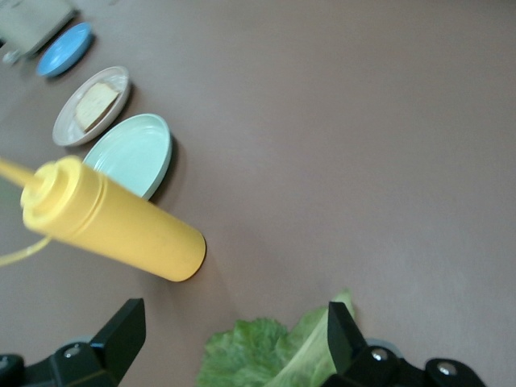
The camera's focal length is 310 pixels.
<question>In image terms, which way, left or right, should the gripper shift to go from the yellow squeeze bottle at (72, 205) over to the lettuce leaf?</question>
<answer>right</answer>
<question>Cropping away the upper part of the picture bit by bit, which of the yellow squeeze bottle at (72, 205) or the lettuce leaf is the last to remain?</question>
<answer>the lettuce leaf</answer>
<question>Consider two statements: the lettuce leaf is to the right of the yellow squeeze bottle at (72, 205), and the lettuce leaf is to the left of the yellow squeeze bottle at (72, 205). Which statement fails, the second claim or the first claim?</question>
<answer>the second claim</answer>
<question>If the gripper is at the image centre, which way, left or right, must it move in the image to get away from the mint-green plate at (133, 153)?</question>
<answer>right</answer>
